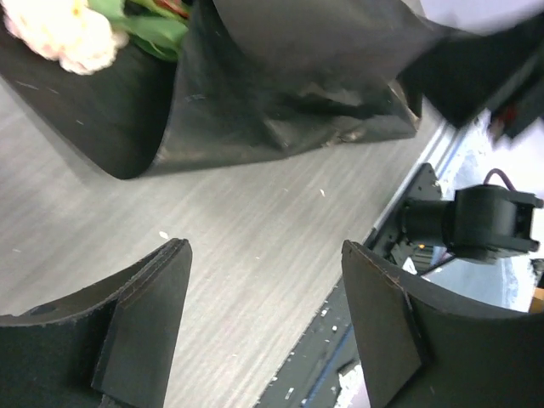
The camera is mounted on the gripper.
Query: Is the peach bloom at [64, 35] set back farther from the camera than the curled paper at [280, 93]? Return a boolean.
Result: False
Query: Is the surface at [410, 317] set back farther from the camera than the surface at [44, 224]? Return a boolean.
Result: False
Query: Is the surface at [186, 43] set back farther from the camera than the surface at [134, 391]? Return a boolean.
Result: True
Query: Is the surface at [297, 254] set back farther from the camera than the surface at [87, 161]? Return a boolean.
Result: True
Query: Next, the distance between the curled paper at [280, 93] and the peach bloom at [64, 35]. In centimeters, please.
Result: 16.2 centimetres
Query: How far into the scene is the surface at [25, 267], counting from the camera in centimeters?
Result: 21.5 centimetres
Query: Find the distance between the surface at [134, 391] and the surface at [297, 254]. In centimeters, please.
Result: 27.6 centimetres
